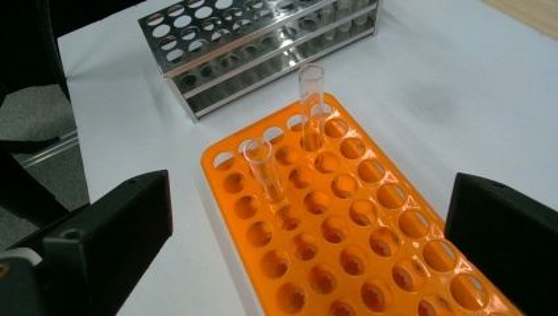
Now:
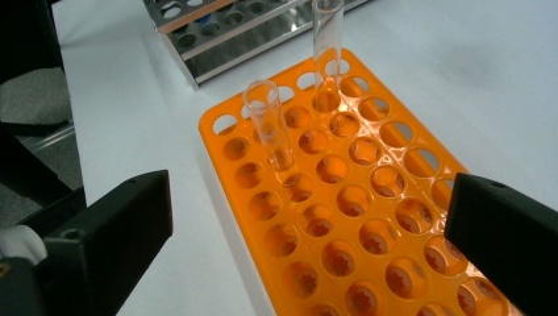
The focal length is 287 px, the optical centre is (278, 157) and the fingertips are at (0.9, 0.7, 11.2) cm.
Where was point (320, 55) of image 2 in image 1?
[306, 100]
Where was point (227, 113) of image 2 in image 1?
[225, 151]
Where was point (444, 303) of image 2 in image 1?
[408, 315]
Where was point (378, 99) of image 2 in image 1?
[356, 140]
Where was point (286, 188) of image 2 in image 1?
[278, 218]
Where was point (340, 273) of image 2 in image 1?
[324, 291]
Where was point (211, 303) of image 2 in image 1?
out of view
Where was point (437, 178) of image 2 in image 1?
[403, 209]
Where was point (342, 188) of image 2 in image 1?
[326, 218]
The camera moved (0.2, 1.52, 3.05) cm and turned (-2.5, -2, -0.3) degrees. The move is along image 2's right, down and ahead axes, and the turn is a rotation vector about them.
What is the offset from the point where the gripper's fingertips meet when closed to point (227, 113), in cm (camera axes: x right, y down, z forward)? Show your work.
Match in image 1: (225, 151)
Lens distortion: small
Corrected for the turn = (225, 151) rotated by (2.5, 2, 0.3) degrees = (235, 138)
Disparity in y = 138 − 113 = 25 px
Pixels from centre = 138 − 157 = -19 px
Depth = (focal length × move down − pixels from centre × move ahead) ÷ disparity = (287 × 1.52 − (-19) × 3.05) ÷ 25 = (436.24 − (-57.95)) ÷ 25 = 494.19 ÷ 25 = 19.8 cm
Right of the camera = (x − centre x) × depth ÷ focal length = (227 − 278) × 19.8 ÷ 287 = -3.5 cm
Down from the camera = (y − centre y) × depth ÷ focal length = (113 − 157) × 19.8 ÷ 287 = -3.0 cm
Offset = (right, down, depth) − fingertips = (-3.5, -3.0, 19.8) − (0.9, 0.7, 11.2) = (-4.4, -3.7, 8.6) cm
Between the fingers? no
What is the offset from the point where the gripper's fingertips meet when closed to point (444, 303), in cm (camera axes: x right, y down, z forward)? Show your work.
Match in image 1: (408, 315)
Lens distortion: small
Corrected for the turn = (408, 315) rotated by (2.5, 2, 0.3) degrees = (416, 302)
Disparity in x = 416 − 444 = -28 px
Pixels from centre = 416 − 278 = 138 px
Depth = (focal length × move right − pixels from centre × move ahead) ÷ disparity = (287 × 0.2 − 138 × 3.05) ÷ (-28) = (57.4 − 420.9) ÷ (-28) = -363.5 ÷ (-28) = 13.0 cm
Right of the camera = (x − centre x) × depth ÷ focal length = (444 − 278) × 13.0 ÷ 287 = 7.5 cm
Down from the camera = (y − centre y) × depth ÷ focal length = (303 − 157) × 13.0 ÷ 287 = 6.6 cm
Offset = (right, down, depth) − fingertips = (7.5, 6.6, 13.0) − (0.9, 0.7, 11.2) = (6.6, 5.9, 1.8) cm
Between the fingers? no
